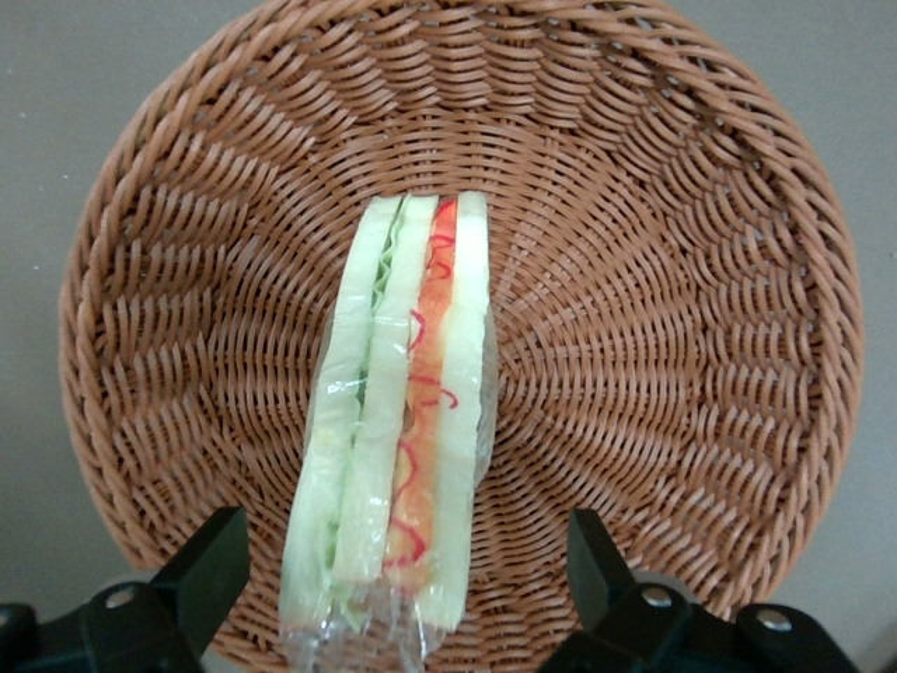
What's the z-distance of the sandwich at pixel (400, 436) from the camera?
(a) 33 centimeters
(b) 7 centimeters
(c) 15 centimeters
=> c
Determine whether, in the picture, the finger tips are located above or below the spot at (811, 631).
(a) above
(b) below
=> a
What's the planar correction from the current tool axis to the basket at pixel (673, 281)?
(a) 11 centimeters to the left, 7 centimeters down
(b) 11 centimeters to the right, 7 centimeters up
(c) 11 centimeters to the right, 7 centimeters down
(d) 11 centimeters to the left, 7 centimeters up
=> b
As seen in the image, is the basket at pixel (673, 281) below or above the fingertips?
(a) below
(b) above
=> b
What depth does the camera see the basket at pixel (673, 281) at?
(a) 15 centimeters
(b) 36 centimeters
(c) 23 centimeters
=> c
